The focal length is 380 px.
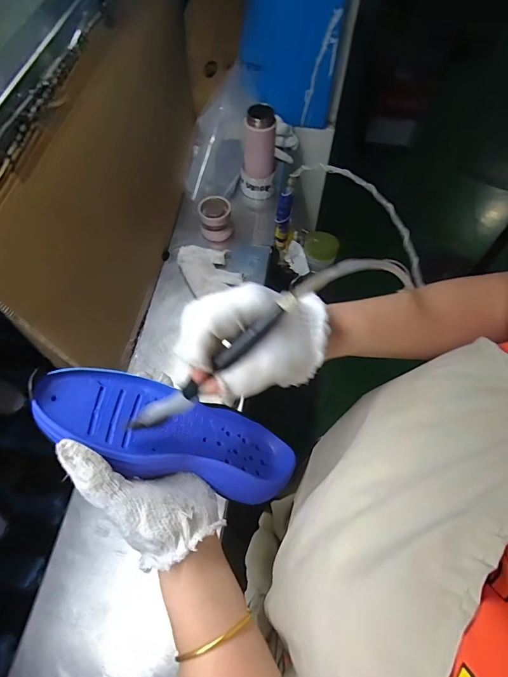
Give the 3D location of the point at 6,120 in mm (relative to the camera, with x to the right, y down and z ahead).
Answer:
(-231, -204, 356)

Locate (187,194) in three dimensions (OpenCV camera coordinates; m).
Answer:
(-0.155, -0.335, 0.883)

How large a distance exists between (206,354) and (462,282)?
25.4cm

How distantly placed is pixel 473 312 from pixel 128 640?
580 millimetres

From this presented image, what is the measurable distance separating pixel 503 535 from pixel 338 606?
0.302ft

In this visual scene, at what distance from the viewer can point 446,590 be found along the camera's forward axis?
0.170m

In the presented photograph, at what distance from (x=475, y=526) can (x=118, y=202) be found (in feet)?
2.146

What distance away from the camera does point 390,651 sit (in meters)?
0.171

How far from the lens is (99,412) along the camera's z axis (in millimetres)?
312

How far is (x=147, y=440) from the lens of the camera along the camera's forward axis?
12.42 inches

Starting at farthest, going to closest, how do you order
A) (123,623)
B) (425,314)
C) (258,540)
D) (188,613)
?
(123,623), (258,540), (425,314), (188,613)

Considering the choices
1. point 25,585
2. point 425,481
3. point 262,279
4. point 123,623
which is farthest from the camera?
point 262,279

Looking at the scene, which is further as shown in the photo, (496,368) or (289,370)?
(289,370)

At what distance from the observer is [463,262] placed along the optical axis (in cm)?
169.6

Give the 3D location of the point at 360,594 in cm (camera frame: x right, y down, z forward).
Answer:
(5.5, 13.2, 19.6)

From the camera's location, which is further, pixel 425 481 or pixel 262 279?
pixel 262 279

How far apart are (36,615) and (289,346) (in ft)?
1.764

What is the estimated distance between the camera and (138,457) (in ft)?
0.950

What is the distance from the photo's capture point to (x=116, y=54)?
0.527m

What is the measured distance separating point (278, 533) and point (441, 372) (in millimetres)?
269

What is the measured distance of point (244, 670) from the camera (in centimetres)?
25.6

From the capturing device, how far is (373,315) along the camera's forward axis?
0.330m

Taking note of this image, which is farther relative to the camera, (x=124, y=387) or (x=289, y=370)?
(x=124, y=387)
